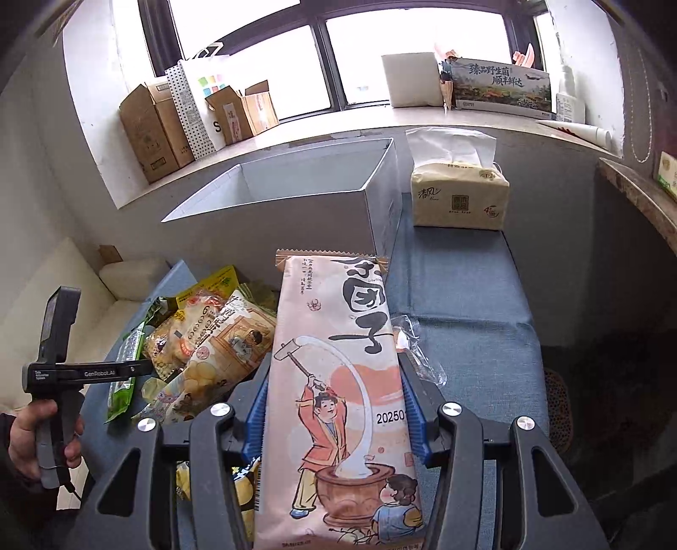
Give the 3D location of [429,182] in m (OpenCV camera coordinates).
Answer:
(0.122, -0.141, 0.294)

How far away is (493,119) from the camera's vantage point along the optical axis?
37.2cm

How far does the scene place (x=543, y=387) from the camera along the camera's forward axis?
155 millimetres

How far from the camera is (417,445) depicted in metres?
0.072

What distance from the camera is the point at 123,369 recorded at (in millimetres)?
194

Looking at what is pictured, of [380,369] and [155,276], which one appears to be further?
[155,276]

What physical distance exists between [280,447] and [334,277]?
8.7 centimetres

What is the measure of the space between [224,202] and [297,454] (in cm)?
42.9

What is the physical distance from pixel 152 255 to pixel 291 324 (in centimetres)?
98.9

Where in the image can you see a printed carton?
[499, 84]

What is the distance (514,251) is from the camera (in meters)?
0.440

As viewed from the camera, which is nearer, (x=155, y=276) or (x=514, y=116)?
(x=514, y=116)

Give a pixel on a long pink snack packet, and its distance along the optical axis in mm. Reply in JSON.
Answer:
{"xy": [338, 380], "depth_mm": 96}

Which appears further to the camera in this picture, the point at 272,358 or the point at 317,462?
the point at 272,358

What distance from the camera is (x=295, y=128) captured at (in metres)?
0.605

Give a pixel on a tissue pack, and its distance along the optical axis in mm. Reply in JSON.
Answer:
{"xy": [458, 199], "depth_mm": 295}

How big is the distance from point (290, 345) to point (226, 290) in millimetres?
203

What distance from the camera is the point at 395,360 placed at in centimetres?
10.3

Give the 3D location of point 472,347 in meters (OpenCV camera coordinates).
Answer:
(0.121, 0.047, 0.201)

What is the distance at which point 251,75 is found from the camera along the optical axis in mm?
756

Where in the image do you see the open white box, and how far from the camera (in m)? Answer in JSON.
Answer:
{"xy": [295, 203], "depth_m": 0.214}

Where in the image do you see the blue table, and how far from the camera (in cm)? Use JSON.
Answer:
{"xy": [465, 304], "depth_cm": 23.5}
